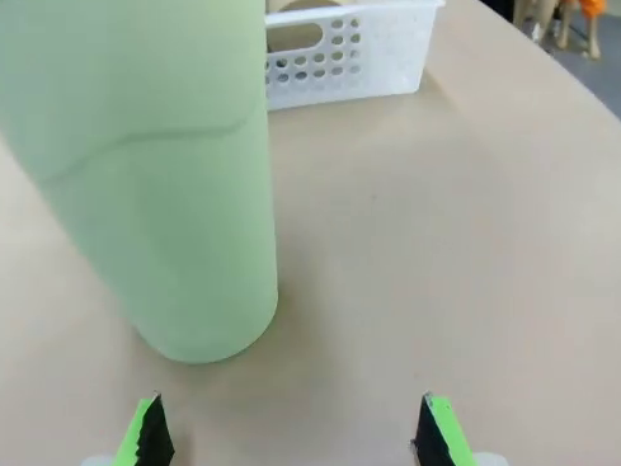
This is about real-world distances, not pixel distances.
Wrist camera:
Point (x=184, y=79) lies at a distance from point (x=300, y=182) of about 6.4in.
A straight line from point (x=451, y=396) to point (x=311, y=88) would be 8.5in long.
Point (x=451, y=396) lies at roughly 6.7in from the camera.
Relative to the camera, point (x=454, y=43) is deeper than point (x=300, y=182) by 4.9in.
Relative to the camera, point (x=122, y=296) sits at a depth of 6.0in.
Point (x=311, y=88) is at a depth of 11.9in.
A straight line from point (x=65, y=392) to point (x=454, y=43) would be 15.7in long.
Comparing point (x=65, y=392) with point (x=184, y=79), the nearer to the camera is point (x=184, y=79).
